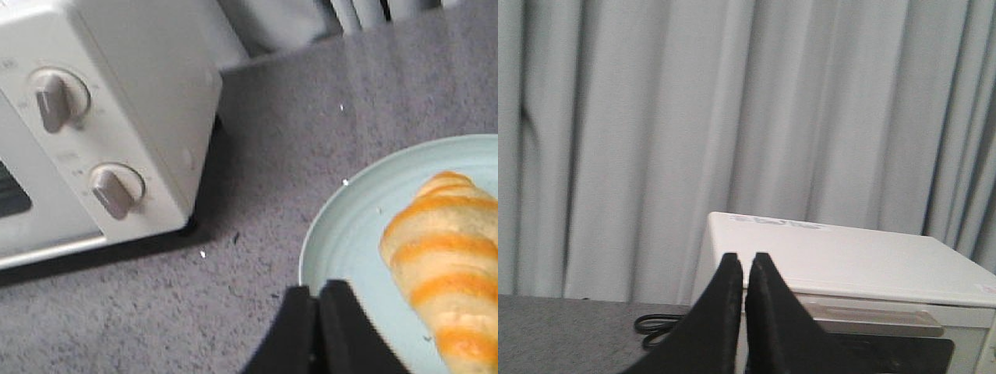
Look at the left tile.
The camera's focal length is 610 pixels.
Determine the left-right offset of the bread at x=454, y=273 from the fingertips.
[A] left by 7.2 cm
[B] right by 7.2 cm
[B] right by 7.2 cm
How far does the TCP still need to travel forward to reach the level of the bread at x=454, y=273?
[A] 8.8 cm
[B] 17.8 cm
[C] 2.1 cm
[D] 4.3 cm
[B] 17.8 cm
